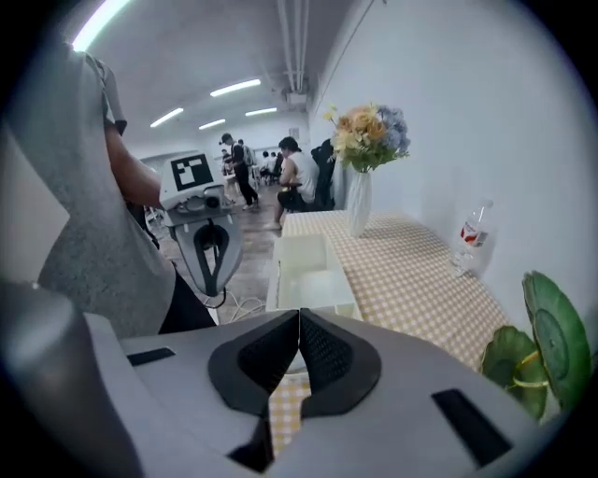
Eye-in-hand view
more distant: point (255, 290) or point (334, 230): Point (255, 290)
range to point (258, 111): 362.4 centimeters
point (190, 245) camera depth: 15.9 centimeters
camera range to point (313, 293): 30.6 centimeters
point (308, 206) distance to camera: 164.2 centimeters
point (430, 238) distance from lens: 41.8 centimeters
